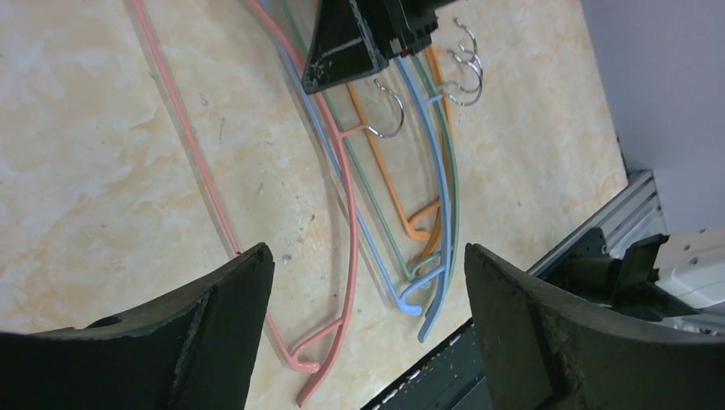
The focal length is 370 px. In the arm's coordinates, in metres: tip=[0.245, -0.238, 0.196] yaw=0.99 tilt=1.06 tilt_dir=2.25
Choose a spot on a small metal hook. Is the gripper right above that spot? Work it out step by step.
Small metal hook: at (384, 89)
Spot straight below the gripper: (263, 248)
Error right in the image ≈ 0.117 m
Error up in the image ≈ 0.163 m
Image right, in the arm's axes = (cos(yaw), sin(yaw)) = (cos(0.99), sin(0.99)) = (0.549, 0.836)
Image up, in the arm's axes = (-sin(yaw), cos(yaw)) = (-0.836, 0.549)
Move = error right · image right + error up · image up = 0.117 · (0.549, 0.836) + 0.163 · (-0.836, 0.549) = (-0.072, 0.187) m
New position = tip + move = (0.245, -0.238) + (-0.072, 0.187) = (0.173, -0.051) m
Distance to move = √((-0.072)² + 0.187²) = 0.200 m
Lined up (within 0.02 m)? 0.200 ≥ 0.02, so no
